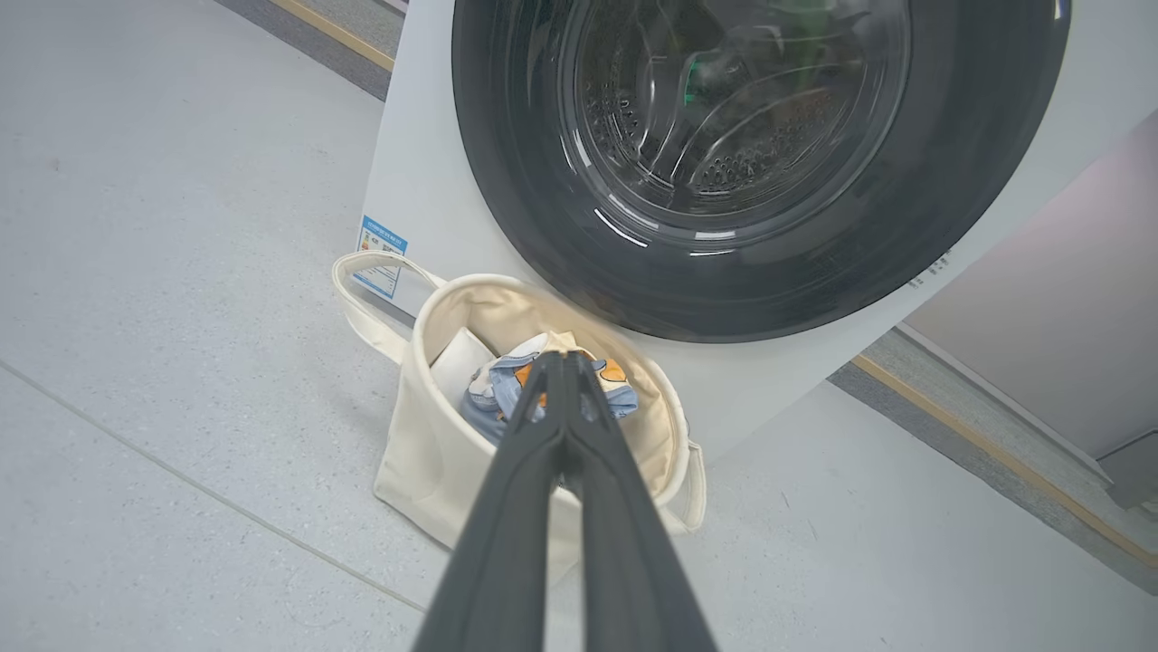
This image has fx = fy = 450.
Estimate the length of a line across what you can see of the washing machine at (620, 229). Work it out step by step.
True size ≈ 74.1 cm
Edges: (358, 229), (1013, 229)
Size in pixels = 1013 - 358 = 655 px
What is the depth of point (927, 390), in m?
1.201
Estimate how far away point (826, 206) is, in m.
0.421
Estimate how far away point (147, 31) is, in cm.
94.9
